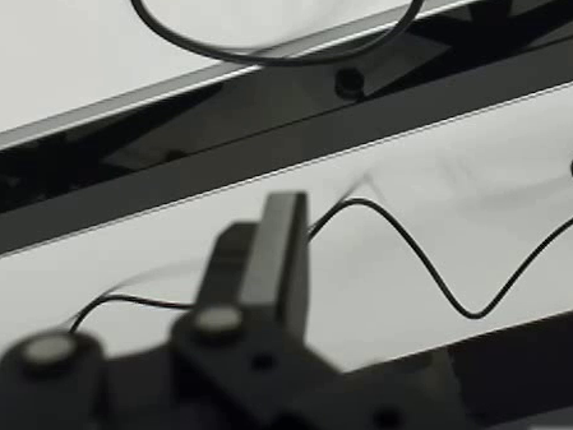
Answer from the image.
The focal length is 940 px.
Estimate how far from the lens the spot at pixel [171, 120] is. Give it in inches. Approx. 30.6 inches.
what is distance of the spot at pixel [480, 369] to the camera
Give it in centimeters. Approx. 82.0 centimeters.
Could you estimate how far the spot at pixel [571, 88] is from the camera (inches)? Approx. 31.2 inches.
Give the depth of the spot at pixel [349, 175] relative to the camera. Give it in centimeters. Approx. 86.1 centimeters.
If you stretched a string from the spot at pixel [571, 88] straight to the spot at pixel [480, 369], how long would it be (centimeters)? Approx. 25.8 centimeters.
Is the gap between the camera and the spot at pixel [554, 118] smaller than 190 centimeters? Yes.
